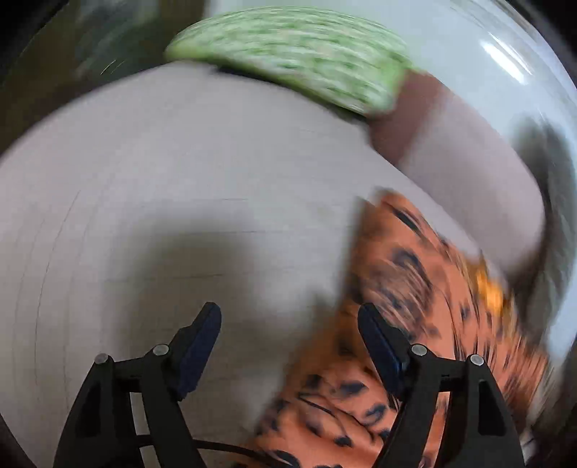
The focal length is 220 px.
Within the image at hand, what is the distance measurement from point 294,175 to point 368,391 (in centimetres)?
18.6

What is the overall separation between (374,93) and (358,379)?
0.382 m

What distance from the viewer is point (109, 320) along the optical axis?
0.093 metres

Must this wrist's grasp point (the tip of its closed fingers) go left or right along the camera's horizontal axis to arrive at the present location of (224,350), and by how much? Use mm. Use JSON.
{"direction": "left", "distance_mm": 35}

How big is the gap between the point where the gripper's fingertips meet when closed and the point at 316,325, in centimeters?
2.4

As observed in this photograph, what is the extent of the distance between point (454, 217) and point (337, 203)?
30.8 cm

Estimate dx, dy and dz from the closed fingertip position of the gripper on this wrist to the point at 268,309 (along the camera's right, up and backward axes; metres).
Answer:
(-0.012, -0.003, 0.000)

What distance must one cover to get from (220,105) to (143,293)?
0.253 m

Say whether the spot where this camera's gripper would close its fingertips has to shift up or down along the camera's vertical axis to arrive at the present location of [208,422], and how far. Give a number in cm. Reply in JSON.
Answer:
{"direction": "down", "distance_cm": 5.8}

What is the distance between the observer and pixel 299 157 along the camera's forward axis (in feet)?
0.738

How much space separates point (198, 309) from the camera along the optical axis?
117mm

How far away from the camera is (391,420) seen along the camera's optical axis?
9.6 cm

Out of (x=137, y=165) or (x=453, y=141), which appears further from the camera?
(x=453, y=141)

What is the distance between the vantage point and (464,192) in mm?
316

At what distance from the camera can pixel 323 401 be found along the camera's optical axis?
0.097 m

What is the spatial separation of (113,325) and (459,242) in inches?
16.77

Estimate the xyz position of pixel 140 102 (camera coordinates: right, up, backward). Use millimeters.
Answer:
(-204, 199, -208)

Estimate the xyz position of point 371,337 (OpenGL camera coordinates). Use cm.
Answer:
(3.8, -4.1, -8.9)

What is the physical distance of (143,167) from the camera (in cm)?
15.5

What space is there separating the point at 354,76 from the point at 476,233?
0.371 meters

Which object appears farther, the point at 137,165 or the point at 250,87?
the point at 250,87

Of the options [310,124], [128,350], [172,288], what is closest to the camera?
[128,350]

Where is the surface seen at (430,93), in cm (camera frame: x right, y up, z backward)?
(28.7, 30.8, -29.9)

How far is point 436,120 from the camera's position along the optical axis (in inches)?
11.85

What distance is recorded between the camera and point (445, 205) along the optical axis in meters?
0.342

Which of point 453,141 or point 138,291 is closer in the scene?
point 138,291

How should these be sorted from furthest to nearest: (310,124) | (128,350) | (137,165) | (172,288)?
1. (310,124)
2. (137,165)
3. (172,288)
4. (128,350)
